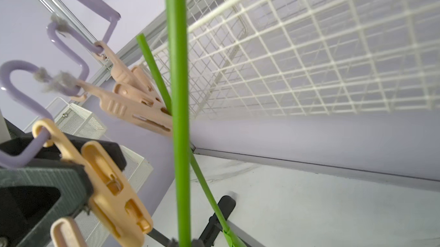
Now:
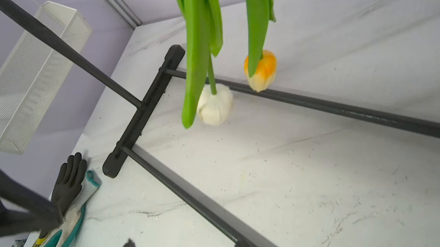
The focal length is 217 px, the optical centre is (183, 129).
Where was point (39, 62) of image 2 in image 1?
hidden
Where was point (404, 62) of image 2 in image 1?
out of view
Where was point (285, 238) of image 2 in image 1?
out of view
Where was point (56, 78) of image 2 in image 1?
hidden
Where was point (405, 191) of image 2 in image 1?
out of view
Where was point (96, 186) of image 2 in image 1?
out of view
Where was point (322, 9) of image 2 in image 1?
[386, 216]
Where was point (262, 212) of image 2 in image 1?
out of view
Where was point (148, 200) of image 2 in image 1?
out of view
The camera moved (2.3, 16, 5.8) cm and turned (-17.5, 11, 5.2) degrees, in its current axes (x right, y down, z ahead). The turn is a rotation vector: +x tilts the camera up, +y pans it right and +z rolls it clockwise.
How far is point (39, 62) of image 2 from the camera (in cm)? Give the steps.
In image 1: hidden, so can't triangulate
Depth by eye ≈ 55.6 cm
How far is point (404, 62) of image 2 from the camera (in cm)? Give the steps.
In image 1: out of view, so can't triangulate
Depth by eye ≈ 25.0 cm
